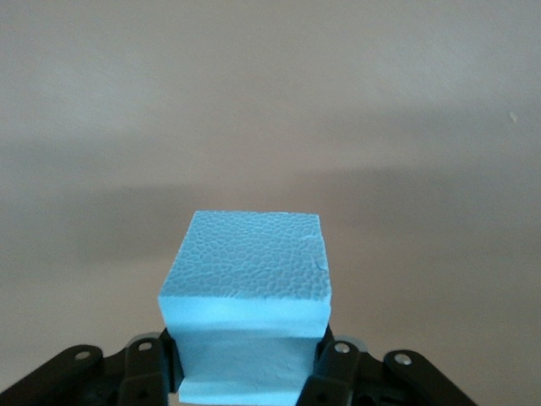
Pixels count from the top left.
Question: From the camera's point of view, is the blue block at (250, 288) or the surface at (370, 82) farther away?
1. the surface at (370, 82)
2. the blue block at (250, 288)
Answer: 1

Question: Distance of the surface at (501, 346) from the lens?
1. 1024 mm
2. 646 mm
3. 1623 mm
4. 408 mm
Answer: 4

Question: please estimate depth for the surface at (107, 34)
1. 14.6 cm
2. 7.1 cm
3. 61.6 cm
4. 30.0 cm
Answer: 4

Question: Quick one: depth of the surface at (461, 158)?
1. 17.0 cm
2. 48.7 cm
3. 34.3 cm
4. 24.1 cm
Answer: 3

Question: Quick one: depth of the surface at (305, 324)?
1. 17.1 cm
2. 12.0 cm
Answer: 2

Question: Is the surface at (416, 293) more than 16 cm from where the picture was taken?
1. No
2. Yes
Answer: 2

